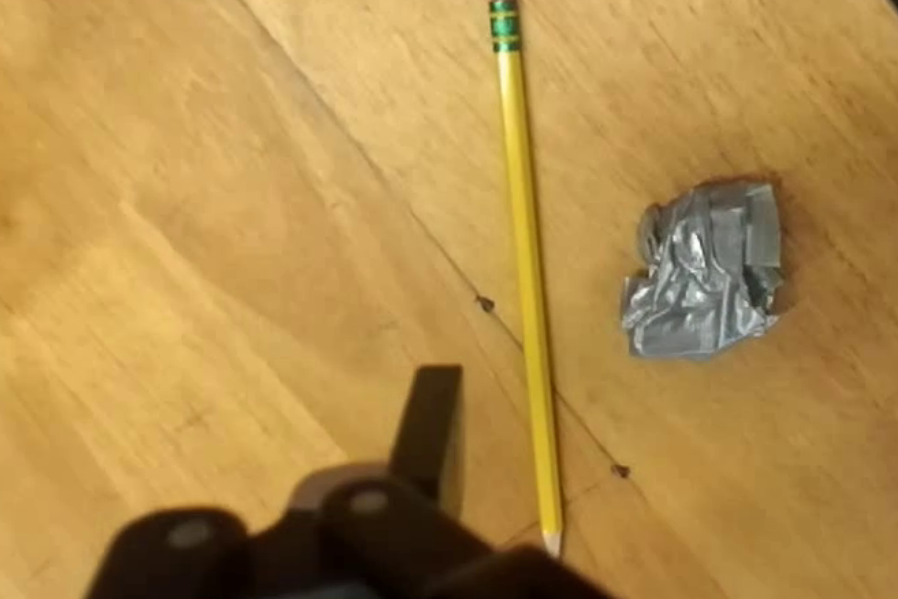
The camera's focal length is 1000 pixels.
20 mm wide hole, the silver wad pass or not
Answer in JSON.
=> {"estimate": false}
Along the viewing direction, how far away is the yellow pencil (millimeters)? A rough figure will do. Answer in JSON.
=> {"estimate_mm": 280}
